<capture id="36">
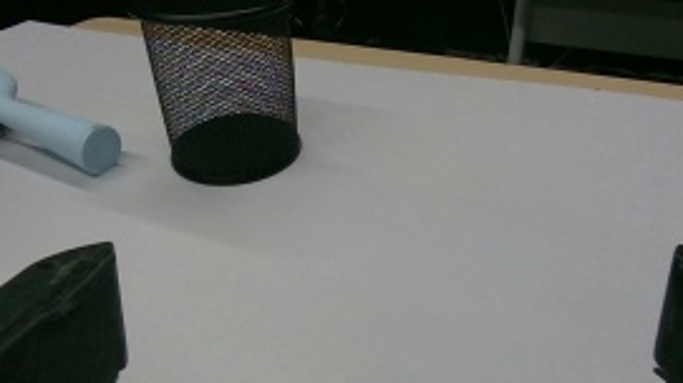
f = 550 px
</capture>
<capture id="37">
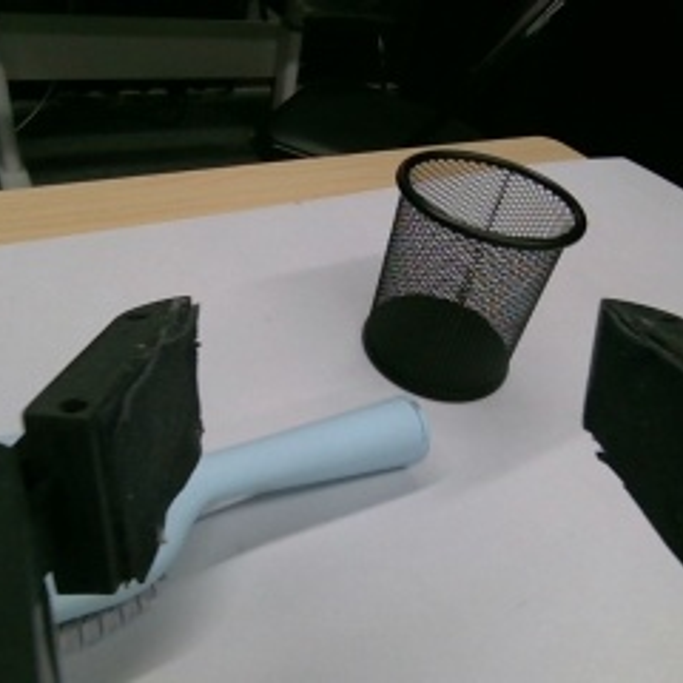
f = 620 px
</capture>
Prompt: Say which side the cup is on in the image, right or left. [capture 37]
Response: right

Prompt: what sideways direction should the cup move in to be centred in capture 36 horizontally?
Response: right

